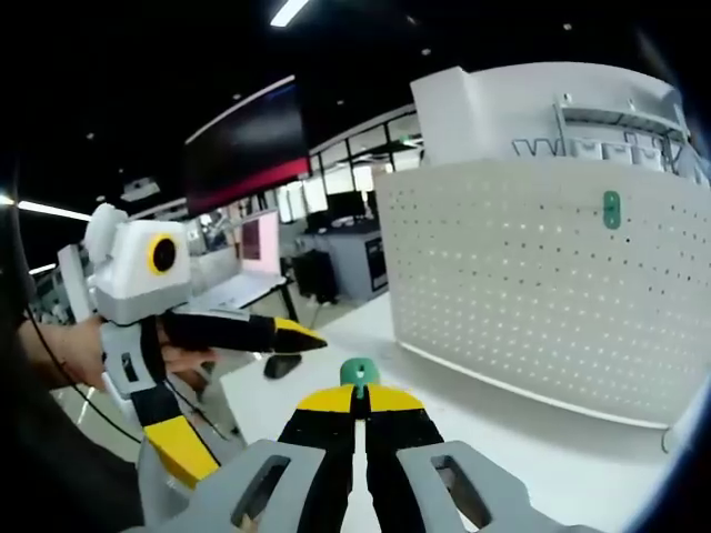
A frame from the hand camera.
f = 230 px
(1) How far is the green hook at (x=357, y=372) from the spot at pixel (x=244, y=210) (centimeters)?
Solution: About 417.2 centimeters apart.
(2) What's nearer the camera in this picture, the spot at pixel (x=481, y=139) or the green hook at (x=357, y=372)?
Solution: I'd say the green hook at (x=357, y=372).
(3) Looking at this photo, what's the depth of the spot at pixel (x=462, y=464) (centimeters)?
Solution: About 4.5 centimeters from the camera.
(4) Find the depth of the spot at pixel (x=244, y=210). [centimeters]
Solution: Roughly 361.1 centimeters.
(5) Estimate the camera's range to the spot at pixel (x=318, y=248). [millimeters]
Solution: Depth: 2836 millimeters.
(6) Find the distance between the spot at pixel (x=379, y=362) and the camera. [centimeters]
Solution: 48.3 centimeters.
